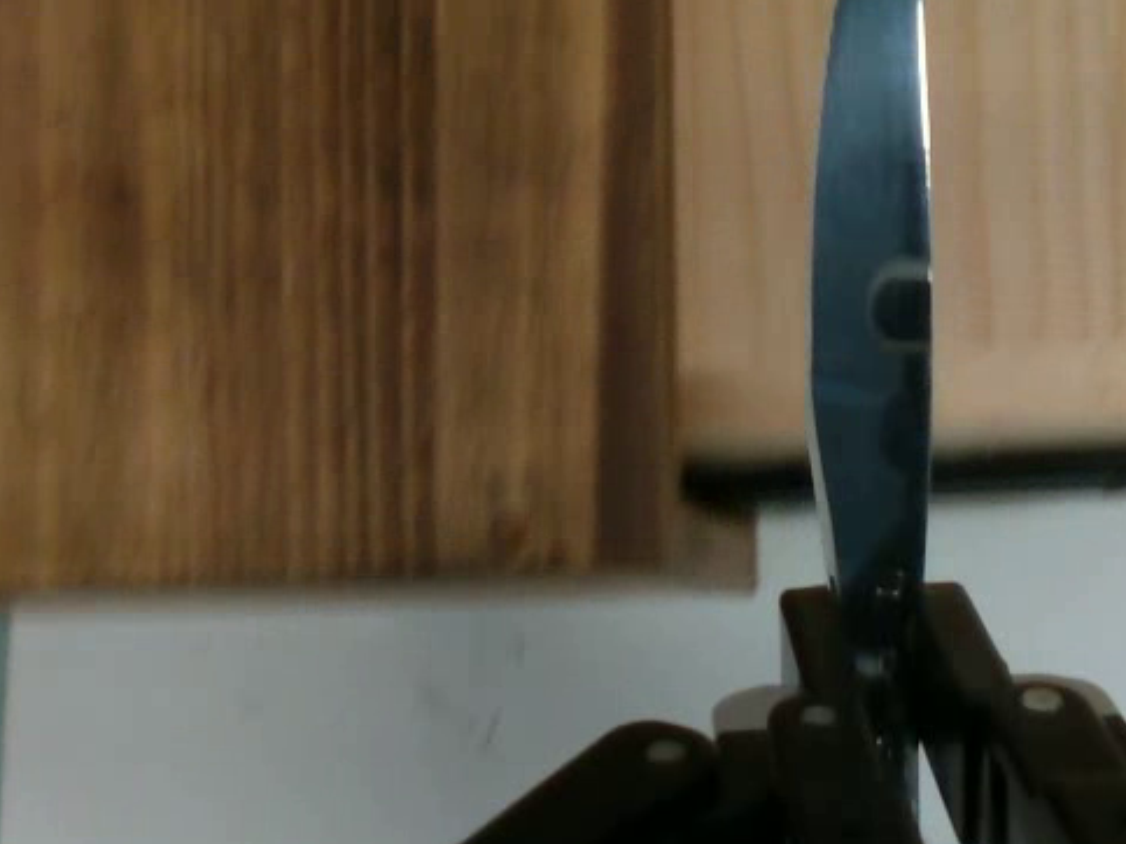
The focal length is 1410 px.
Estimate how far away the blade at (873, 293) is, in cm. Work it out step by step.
Actual span ≈ 1.4 cm
Edges: (812, 293), (929, 293)
Apparent span = 929 − 812 = 117 px
Depth = focal length × actual span / apparent span = 1410 × 1.4 / 117 = 16.9 cm
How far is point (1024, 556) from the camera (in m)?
0.396
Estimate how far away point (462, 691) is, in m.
0.423
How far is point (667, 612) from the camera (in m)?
0.414
